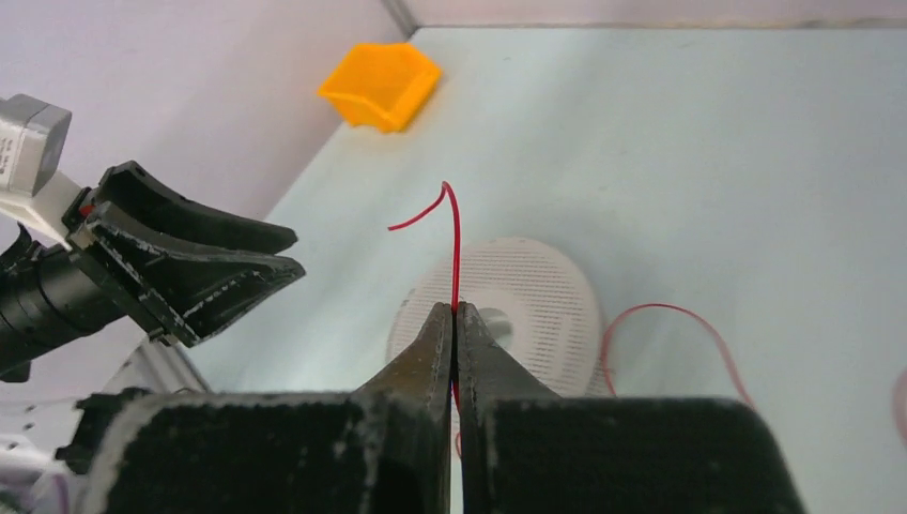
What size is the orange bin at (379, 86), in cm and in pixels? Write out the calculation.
True size: about 16.5 cm
Opposite edges: (350, 122), (413, 46)
Size in pixels = sqrt((413 - 350)^2 + (122 - 46)^2) = 99 px
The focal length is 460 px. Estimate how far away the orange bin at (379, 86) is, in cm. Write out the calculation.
Distance = focal length * true size / size in pixels = 460 * 16.5 / 99 = 76.7 cm
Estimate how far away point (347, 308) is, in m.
0.58
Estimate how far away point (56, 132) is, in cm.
24.4
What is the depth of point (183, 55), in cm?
67.7
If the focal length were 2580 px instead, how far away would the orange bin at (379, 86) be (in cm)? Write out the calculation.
Distance = focal length * true size / size in pixels = 2580 * 16.5 / 99 = 430.0 cm
